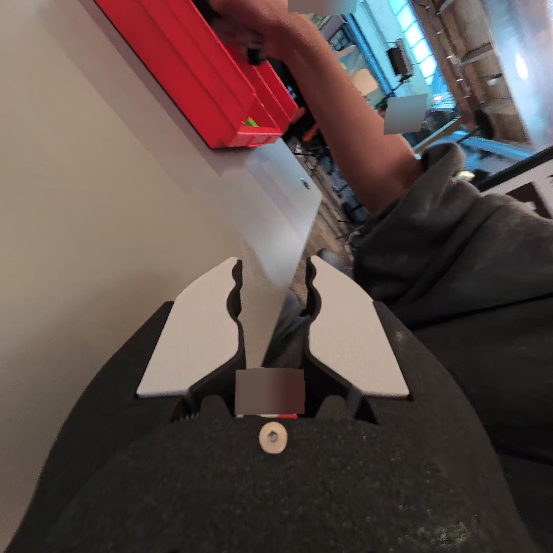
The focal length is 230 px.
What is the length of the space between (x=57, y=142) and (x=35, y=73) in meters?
0.07

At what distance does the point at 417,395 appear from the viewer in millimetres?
61

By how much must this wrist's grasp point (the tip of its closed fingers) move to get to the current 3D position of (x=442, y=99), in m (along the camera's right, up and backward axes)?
(3.564, 3.782, -4.835)

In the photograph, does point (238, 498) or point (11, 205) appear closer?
point (238, 498)

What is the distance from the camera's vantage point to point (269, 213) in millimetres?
394

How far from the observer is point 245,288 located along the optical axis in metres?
0.27

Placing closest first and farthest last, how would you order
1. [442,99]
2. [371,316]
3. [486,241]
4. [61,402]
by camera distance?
[371,316] → [61,402] → [486,241] → [442,99]

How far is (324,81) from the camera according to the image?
321 millimetres

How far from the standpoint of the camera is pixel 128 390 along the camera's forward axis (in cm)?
6.2

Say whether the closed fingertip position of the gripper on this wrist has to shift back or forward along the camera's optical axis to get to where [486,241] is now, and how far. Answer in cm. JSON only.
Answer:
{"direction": "forward", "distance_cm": 13.5}

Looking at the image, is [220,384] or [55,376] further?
[55,376]

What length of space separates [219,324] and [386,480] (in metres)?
0.06

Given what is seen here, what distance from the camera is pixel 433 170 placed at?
303mm

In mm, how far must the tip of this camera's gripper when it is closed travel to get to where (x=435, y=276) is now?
270

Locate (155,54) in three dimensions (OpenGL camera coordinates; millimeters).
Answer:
(-159, 292, -305)

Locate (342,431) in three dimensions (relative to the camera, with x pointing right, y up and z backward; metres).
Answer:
(0.014, -0.033, -0.050)

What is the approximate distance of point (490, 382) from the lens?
0.727ft

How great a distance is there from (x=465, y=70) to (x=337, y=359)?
719.0 centimetres

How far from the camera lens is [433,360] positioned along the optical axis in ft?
0.23

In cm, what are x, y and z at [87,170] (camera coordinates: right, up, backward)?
(-15.8, 8.9, -19.3)

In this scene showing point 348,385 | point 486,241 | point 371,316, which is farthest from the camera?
point 486,241

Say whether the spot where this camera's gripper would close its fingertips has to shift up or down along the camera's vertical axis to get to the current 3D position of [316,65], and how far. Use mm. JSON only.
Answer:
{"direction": "up", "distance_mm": 278}

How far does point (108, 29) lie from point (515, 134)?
6554 mm

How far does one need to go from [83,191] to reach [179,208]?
0.08 metres

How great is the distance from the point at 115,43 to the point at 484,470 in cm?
48.0

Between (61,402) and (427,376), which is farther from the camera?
(61,402)

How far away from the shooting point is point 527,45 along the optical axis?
2.65m
